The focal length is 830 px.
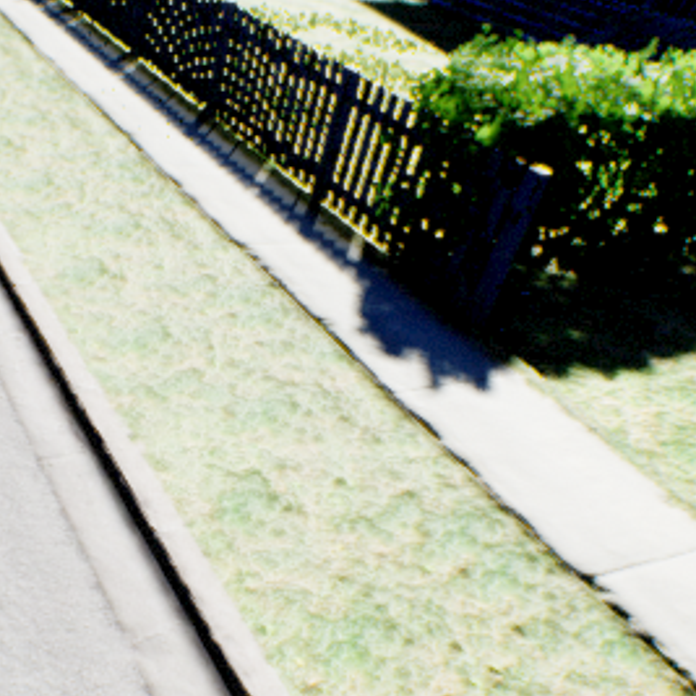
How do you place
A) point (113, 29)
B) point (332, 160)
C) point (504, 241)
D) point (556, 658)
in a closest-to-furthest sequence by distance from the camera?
point (556, 658)
point (504, 241)
point (332, 160)
point (113, 29)

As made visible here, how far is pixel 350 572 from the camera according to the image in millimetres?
4268

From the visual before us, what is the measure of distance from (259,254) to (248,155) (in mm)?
2492

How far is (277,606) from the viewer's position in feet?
12.8

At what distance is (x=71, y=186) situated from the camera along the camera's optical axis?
297 inches

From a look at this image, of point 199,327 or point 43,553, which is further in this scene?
point 199,327

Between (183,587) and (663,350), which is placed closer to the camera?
(183,587)

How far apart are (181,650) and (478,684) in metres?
1.36

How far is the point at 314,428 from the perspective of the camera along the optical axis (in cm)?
527

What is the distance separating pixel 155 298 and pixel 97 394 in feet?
4.54

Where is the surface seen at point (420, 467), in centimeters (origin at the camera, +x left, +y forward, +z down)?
(-40, 523, 74)

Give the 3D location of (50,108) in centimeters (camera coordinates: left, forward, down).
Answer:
(336, 923, -269)

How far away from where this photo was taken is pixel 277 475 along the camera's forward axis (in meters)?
4.77

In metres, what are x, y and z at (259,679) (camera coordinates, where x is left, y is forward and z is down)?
(0.39, 3.51, 1.45)

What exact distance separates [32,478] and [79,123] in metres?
5.79

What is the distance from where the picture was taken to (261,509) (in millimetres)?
4476

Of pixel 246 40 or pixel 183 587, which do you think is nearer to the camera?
pixel 183 587

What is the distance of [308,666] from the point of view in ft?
12.0

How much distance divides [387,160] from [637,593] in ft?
14.9

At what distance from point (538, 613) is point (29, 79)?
8647 millimetres

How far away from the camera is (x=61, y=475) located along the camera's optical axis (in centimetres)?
440

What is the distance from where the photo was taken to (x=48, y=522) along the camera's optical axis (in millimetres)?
4063

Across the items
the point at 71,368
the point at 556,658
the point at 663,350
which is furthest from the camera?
the point at 663,350
